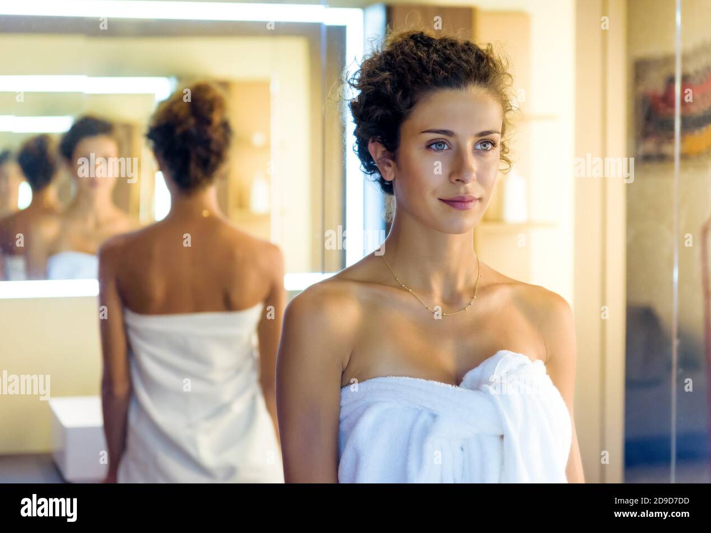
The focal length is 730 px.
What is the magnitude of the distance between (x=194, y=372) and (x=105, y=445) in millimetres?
211

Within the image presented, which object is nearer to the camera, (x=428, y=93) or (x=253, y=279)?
(x=428, y=93)

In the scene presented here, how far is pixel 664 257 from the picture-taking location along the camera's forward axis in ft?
4.70

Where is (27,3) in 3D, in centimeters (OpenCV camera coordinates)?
(-58, -46, 129)

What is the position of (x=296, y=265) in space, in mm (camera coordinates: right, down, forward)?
(-110, -2, 1354)

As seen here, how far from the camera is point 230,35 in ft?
4.39

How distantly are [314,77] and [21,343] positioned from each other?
710 millimetres

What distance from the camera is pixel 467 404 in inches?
35.0

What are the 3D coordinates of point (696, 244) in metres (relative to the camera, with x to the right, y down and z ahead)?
(0.67, -0.04, 1.43)

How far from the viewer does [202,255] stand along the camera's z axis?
134 cm

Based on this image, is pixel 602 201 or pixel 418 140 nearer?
pixel 418 140

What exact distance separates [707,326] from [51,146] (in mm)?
1285

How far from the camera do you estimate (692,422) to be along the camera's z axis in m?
1.45

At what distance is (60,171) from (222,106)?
309 millimetres

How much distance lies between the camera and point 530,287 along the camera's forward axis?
3.46 feet

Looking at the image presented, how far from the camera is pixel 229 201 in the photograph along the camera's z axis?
1338 mm

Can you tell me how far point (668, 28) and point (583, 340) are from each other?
625 mm

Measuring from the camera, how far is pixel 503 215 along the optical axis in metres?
1.37

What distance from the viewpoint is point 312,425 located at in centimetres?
90

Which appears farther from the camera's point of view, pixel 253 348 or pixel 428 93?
pixel 253 348

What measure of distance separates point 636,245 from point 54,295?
1.09 m
